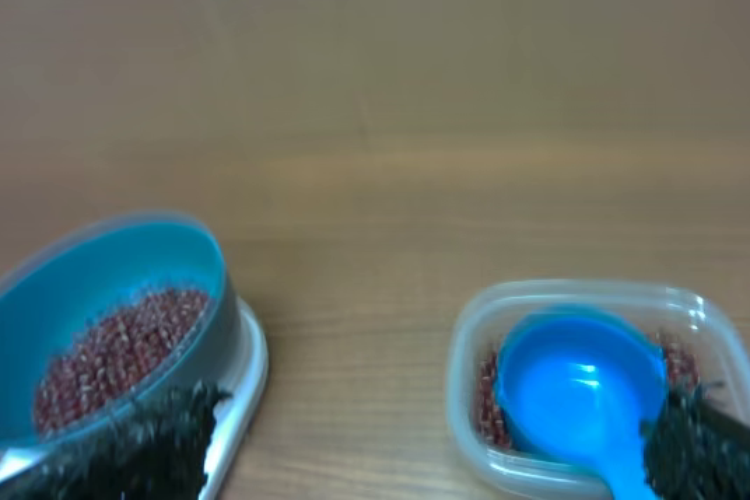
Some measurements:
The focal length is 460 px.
Query: side-to-side offset of the container near (661, 308) from fingertips
Reply in plain English.
Result: Best guess: 13.5cm to the right.
Query: If the hand keeps moving straight where it points, how far until the fingertips are level with the container near (661, 308)? Reply in plain English.
Result: Approx. 16.3cm.
Query: Would you say the blue bowl near (139, 252) is left or right of the gripper? Reply in plain English.
Result: left
